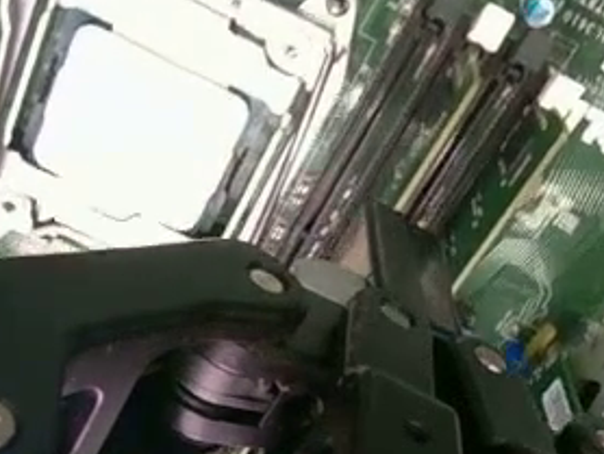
Input: Could you estimate how far the spot at 559,392 is from the camera? Reply in plain English.
Output: About 20 cm.
Input: Depth reading at the spot at 389,153? Reply in plain English.
Output: About 21 cm.
Input: Say which is more distant from the camera: the spot at 224,383 or the spot at 602,357. Reply in plain English.
Output: The spot at 602,357 is further away.
Input: ok so the spot at 581,435 and the spot at 144,79, which one is further away from the camera in this shot
Reply in plain English.
Output: That would be the spot at 144,79.
Input: What's the depth of the spot at 531,318 in this frame? Reply in plain English.
Output: 23 cm, roughly.
Input: Give the 3D distance separating the spot at 581,435 and the spot at 224,383. Reply in plain English.
Output: I get 5 cm.
